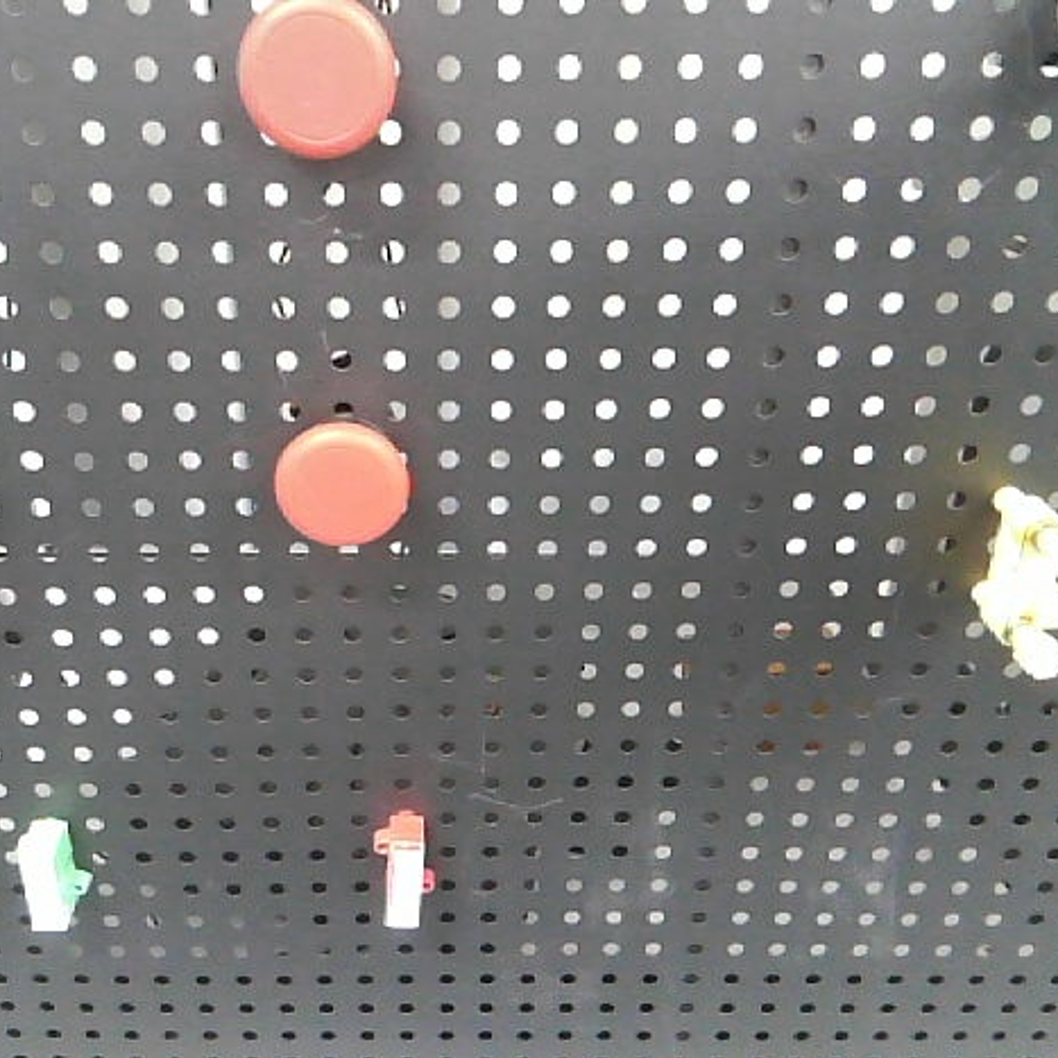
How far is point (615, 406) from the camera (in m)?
0.33
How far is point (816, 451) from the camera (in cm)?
34.1
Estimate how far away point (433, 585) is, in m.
0.36
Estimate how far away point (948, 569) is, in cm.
36.1
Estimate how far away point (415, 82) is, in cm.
29.4
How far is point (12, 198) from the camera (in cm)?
30.6
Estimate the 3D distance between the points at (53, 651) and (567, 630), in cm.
17.0
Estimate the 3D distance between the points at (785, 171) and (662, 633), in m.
0.15
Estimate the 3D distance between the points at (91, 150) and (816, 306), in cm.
20.8
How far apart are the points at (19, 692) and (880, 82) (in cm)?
32.3
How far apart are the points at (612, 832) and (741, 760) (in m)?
0.05
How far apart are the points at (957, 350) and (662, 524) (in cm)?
9.9
